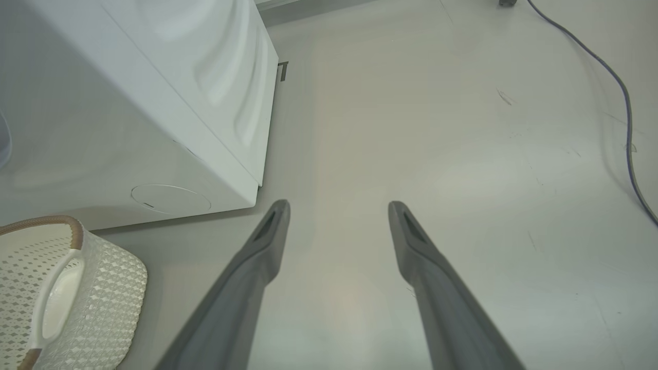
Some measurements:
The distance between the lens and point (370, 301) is 13 inches.
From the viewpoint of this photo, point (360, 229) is 16 inches away.
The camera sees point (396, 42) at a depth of 25 inches.
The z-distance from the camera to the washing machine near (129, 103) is 9 inches.
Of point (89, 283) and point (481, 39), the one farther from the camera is point (481, 39).
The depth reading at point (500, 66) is 20 inches.
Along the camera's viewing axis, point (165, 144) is 11 inches out.
